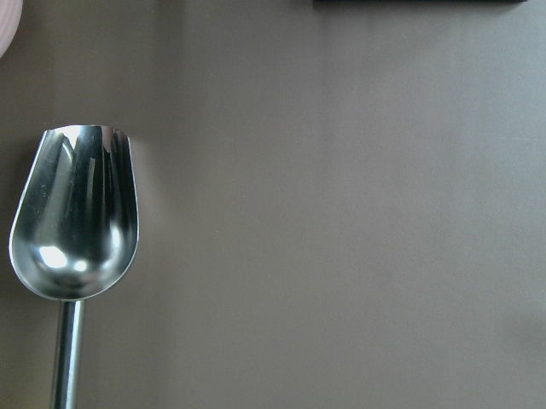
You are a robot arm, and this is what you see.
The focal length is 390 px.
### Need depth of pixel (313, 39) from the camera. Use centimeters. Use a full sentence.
The depth of pixel (313, 39) is 36.1 centimeters.

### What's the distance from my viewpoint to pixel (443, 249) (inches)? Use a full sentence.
Relative to the camera, pixel (443, 249) sits at a depth of 14.7 inches.

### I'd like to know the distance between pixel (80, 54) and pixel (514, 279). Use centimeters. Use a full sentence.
The estimated distance from pixel (514, 279) to pixel (80, 54) is 45.1 centimeters.

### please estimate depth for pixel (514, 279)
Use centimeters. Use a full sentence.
Measured from the camera, pixel (514, 279) is 37.9 centimeters away.

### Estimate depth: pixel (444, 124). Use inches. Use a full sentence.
The depth of pixel (444, 124) is 14.6 inches.

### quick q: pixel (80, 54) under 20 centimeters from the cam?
No.

